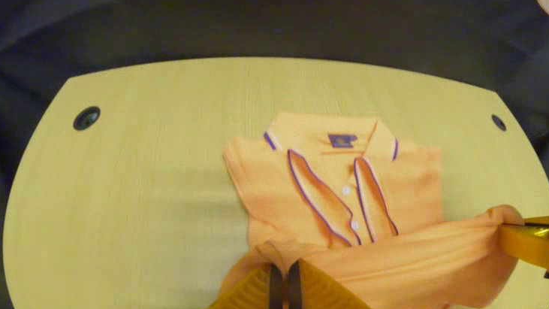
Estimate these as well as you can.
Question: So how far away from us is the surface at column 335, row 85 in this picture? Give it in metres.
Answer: 0.416 metres.

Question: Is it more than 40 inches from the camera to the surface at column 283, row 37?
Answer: No.

